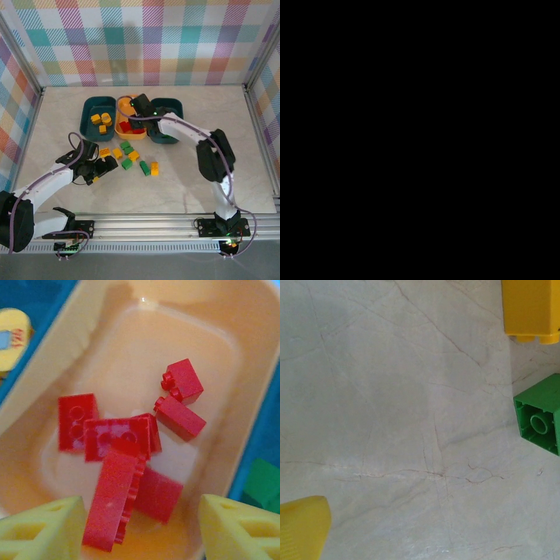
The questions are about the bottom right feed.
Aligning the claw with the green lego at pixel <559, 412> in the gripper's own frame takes 6.0 centimeters right and 1.8 centimeters up.
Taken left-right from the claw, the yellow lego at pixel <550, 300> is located 4.5 centimeters right.
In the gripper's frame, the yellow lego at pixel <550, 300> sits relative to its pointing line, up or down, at 7.1 centimeters up.
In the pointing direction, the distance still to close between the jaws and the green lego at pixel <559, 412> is 4.8 centimeters.
